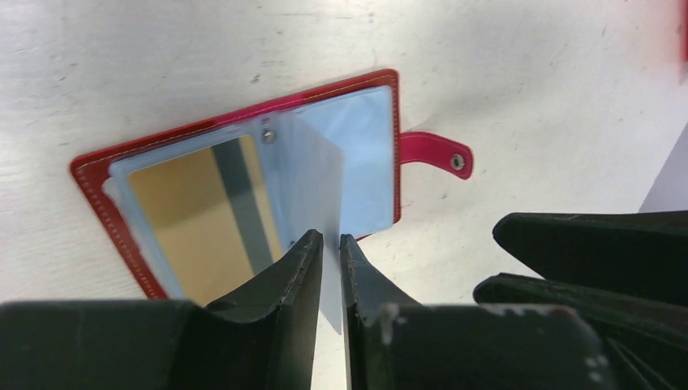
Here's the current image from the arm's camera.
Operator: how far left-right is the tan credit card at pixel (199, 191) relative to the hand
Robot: That's 62 mm left.
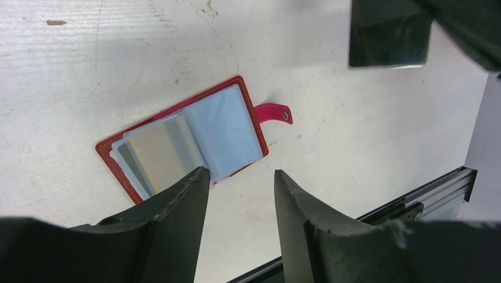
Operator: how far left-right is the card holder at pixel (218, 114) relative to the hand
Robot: That's 28 mm left.
